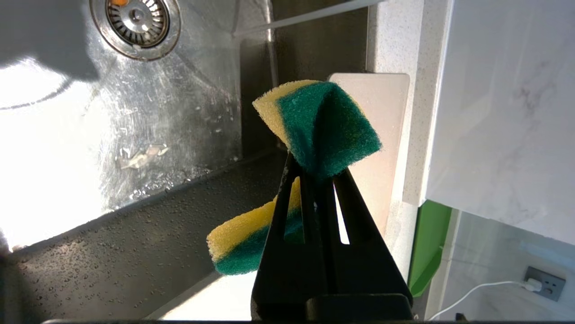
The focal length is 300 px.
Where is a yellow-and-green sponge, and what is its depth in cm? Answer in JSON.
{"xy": [338, 138], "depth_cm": 10.5}
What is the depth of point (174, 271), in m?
0.34
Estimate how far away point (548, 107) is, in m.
0.47
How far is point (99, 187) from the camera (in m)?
0.41
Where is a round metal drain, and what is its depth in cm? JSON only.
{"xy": [136, 23], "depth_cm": 40.5}
